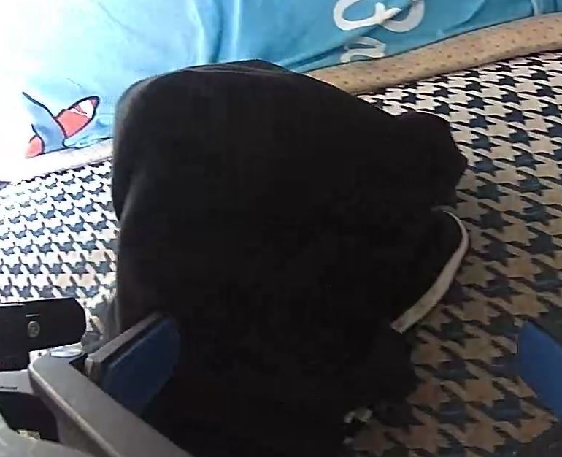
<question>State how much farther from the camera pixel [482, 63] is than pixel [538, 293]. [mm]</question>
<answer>About 149 mm.</answer>
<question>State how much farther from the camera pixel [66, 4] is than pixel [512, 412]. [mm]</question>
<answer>About 319 mm.</answer>
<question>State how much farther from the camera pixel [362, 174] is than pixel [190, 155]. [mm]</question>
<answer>About 30 mm.</answer>
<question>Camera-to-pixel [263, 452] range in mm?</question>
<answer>About 213 mm.</answer>
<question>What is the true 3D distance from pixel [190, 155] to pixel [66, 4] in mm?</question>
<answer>About 444 mm.</answer>
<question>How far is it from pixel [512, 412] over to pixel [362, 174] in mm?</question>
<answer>About 123 mm.</answer>
